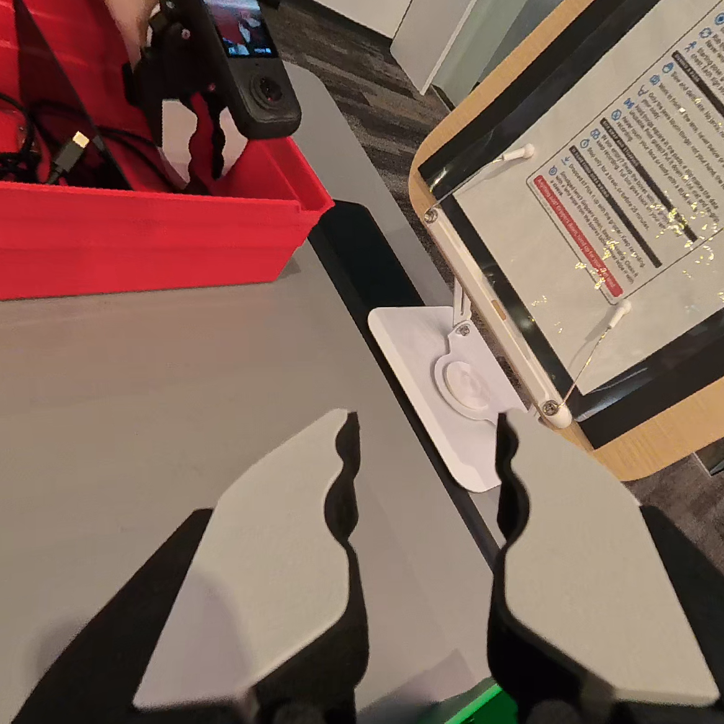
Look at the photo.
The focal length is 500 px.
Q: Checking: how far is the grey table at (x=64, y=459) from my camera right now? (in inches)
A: 12.8 in.
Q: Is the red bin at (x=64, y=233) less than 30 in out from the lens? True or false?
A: True.
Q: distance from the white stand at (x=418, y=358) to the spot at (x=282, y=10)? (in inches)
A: 118.2 in.
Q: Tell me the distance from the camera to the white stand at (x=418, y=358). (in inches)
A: 21.1 in.
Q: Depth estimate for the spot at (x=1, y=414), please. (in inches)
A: 12.8 in.
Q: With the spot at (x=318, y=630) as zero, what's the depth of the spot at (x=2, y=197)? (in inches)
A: 9.3 in.
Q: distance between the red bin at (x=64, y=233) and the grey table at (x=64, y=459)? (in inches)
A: 5.3 in.
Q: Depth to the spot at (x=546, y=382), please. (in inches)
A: 14.4 in.
